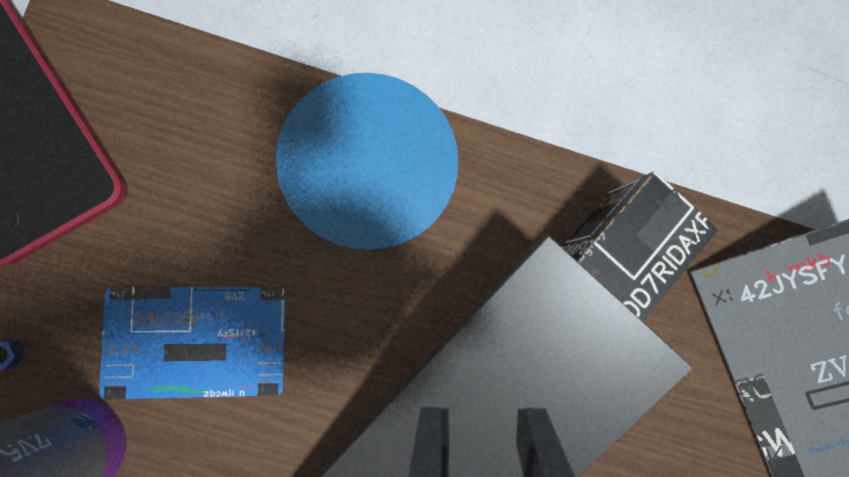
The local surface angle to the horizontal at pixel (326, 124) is 0 degrees.
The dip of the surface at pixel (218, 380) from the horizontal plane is 0 degrees.
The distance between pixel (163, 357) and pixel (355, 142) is 14.2 centimeters.
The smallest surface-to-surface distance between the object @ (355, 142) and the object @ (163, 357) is 3.2 centimeters.
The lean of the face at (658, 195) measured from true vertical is 90 degrees.
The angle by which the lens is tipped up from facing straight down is 6 degrees.
